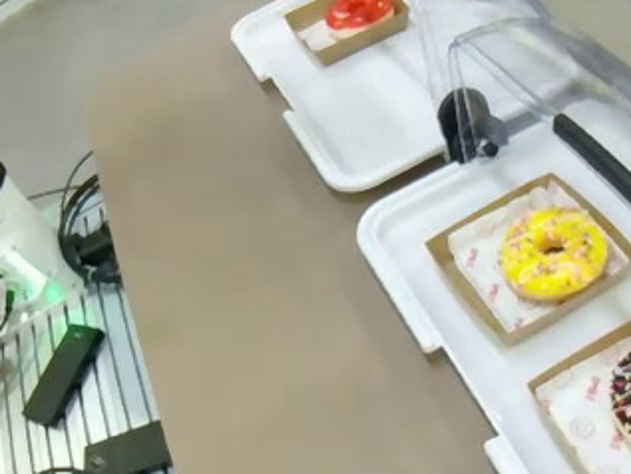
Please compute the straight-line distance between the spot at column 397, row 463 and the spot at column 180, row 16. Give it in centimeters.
288.4
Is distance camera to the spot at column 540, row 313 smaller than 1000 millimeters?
yep
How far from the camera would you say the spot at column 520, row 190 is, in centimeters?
65.0
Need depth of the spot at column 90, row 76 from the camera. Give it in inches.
118.5
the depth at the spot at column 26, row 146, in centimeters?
281.2
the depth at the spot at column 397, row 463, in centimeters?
54.7
